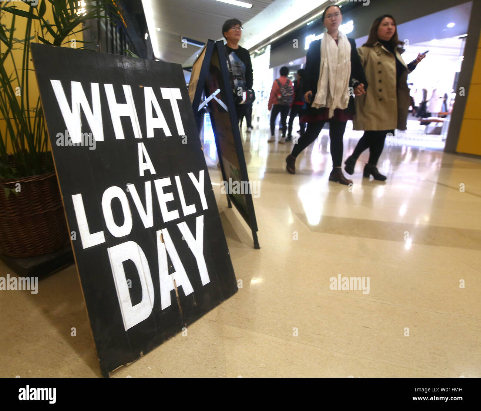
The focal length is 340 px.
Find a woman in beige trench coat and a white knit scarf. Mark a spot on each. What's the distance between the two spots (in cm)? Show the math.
Woman in beige trench coat: pixel (380, 94), depth ≈ 339.6 cm
White knit scarf: pixel (333, 74), depth ≈ 328.1 cm
Gap in the image plane ≈ 51.5 cm
Depth gap = 339.6 - 328.1 = 11.5 cm
Distance = sqrt(gap in the image plane^2 + depth gap^2) = sqrt(51.5^2 + 11.5^2) = 52.8 cm
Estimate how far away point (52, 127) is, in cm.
133.6
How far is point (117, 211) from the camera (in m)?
1.443
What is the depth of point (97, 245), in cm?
137.8
